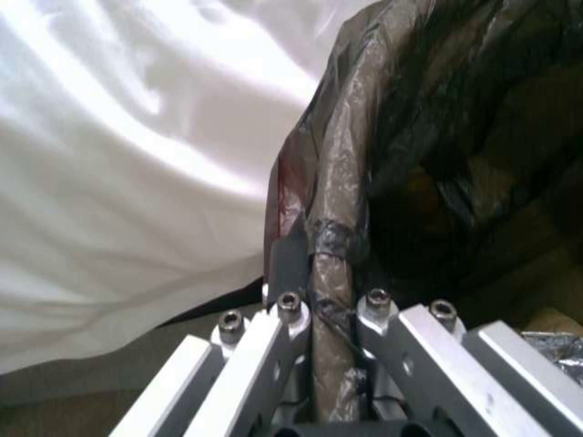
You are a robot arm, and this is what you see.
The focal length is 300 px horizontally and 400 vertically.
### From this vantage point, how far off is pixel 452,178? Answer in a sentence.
Relative to the camera, pixel 452,178 sits at a depth of 0.199 m.

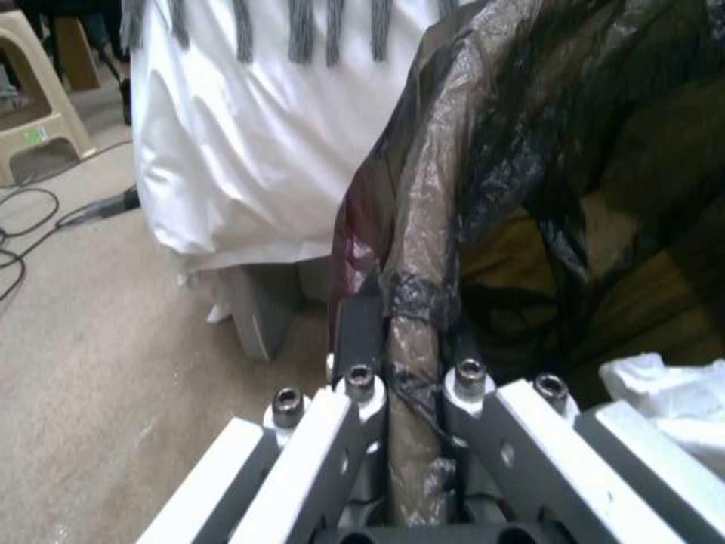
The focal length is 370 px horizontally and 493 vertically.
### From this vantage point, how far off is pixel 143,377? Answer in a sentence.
Relative to the camera, pixel 143,377 sits at a depth of 0.631 m.

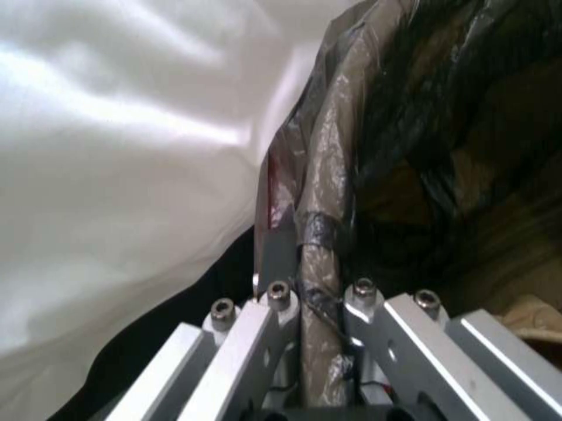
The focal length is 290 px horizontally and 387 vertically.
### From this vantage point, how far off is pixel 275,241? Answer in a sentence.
Relative to the camera, pixel 275,241 sits at a depth of 0.119 m.

